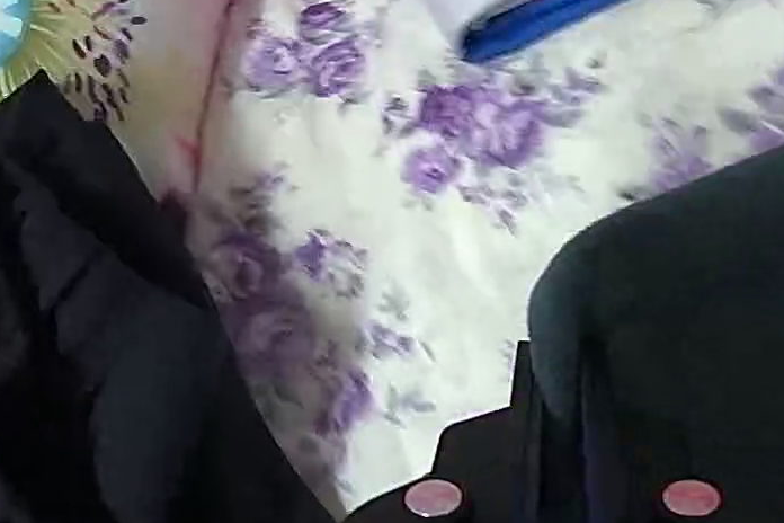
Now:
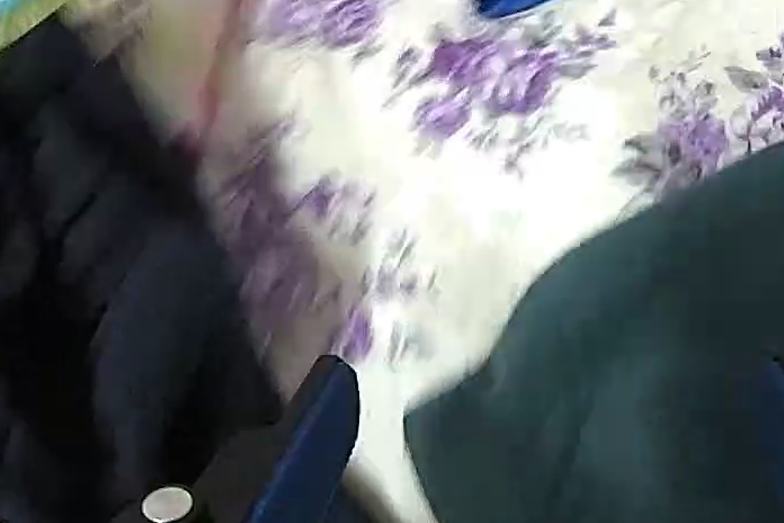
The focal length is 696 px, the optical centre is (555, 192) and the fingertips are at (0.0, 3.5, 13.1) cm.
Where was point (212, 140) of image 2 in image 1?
[200, 198]
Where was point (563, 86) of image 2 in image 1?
[555, 135]
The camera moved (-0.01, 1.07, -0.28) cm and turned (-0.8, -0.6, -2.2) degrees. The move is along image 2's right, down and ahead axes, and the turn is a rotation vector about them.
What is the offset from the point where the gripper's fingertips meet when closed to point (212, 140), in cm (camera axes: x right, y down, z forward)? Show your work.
In image 1: (200, 198)
Lens distortion: too large to triangulate
Depth ≈ 21.1 cm
Right of the camera ≈ -11.4 cm
Down from the camera ≈ -1.7 cm
Offset = (right, down, depth) - fingertips = (-11.4, -1.7, 21.1) - (0.0, 3.5, 13.1) = (-11.4, -5.2, 8.0) cm
If I closed now, would that point be between the fingertips? no
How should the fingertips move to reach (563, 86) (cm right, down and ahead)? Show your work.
In image 1: (555, 135)
Lens distortion: small
Corrected for the turn = (555, 135) rotated by (0.8, 0.6, 2.2) degrees = (565, 125)
Disparity in y = 125 - 86 = 39 px
Pixels from centre = 125 - 192 = -67 px
Depth = (focal length × move down - pixels from centre × move ahead) / disparity = (696 × 1.07 - (-67) × (-0.28)) / 39 = (744.72 - 18.76) / 39 = 725.96 / 39 = 18.6 cm
Right of the camera = (x - centre x) × depth / focal length = (563 - 555) × 18.6 / 696 = 0.2 cm
Down from the camera = (y - centre y) × depth / focal length = (86 - 192) × 18.6 / 696 = -2.8 cm
Offset = (right, down, depth) - fingertips = (0.2, -2.8, 18.6) - (0.0, 3.5, 13.1) = (0.2, -6.3, 5.5) cm
If I closed now, would that point be between the fingertips? no
